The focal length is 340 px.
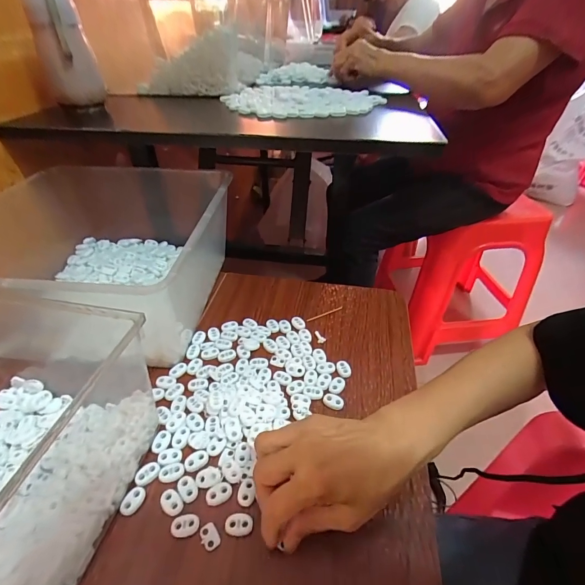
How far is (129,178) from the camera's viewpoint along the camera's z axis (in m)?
0.56

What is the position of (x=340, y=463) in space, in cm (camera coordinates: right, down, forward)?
(3.5, 12.5, 24.9)

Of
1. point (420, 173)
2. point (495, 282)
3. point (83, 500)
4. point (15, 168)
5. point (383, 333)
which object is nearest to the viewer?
point (83, 500)

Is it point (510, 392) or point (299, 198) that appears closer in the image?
point (510, 392)

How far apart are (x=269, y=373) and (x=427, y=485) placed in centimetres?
19.3

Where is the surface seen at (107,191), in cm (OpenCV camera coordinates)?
(-32.1, -17.5, 58.8)

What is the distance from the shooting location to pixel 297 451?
0.852 feet

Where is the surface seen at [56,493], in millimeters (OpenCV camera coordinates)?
(-197, 168, 284)

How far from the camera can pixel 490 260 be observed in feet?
3.97

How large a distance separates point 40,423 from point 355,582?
325mm

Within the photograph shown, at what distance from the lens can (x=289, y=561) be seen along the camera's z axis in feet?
0.90

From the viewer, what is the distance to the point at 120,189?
58.4 cm

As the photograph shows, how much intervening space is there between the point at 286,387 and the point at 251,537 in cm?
14.5

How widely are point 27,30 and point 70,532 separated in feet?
2.03

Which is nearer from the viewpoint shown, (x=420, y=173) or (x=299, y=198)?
(x=299, y=198)

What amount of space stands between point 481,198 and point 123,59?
93.1 centimetres

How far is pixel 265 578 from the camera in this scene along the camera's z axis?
26.2 cm

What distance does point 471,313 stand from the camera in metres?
1.32

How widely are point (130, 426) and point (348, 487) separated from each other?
226 millimetres

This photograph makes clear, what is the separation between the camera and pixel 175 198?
592 millimetres

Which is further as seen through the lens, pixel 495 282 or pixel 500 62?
pixel 495 282

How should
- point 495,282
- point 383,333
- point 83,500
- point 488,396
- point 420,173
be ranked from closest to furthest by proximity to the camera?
point 83,500, point 488,396, point 383,333, point 420,173, point 495,282

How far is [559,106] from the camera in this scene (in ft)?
2.34
